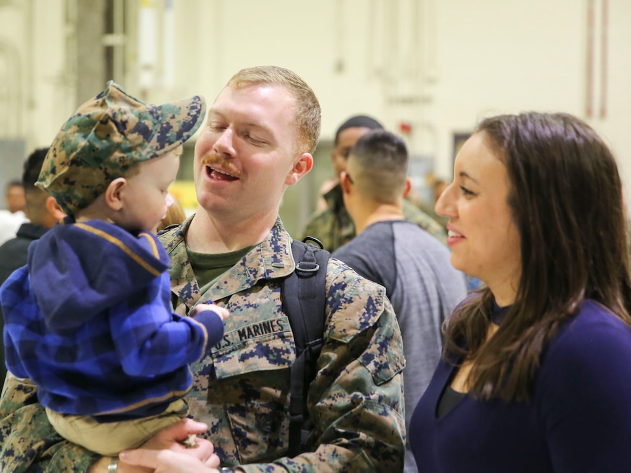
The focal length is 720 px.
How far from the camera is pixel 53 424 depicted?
1.40 m

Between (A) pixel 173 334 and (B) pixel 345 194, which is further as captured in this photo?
(B) pixel 345 194

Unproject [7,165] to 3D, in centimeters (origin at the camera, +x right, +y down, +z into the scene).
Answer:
(-369, -85, 866)

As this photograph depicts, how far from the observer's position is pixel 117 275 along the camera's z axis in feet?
4.11

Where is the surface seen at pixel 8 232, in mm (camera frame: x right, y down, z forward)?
(-2180, -30, 5121)

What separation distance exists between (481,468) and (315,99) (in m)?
0.96

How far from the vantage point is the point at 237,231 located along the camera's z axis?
1.71 metres

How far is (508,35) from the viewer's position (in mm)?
8195

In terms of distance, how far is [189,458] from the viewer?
1.37m

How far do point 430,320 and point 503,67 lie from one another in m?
5.95

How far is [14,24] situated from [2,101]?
0.94 meters

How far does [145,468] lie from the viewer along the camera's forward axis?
53.8 inches

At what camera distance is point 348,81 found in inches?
340

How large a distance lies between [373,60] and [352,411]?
7.51 metres

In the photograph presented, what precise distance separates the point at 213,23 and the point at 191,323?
7.90 meters

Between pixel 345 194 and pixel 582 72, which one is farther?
pixel 582 72

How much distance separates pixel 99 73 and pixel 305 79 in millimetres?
2597

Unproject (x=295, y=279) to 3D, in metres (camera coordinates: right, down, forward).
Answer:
(-0.04, 0.10, 1.62)

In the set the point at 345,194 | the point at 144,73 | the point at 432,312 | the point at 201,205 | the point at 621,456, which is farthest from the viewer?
the point at 144,73

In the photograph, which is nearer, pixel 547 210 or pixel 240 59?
pixel 547 210

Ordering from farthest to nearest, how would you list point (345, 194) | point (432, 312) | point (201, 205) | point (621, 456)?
point (345, 194), point (432, 312), point (201, 205), point (621, 456)

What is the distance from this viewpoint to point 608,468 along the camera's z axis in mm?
1179

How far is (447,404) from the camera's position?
4.69 ft
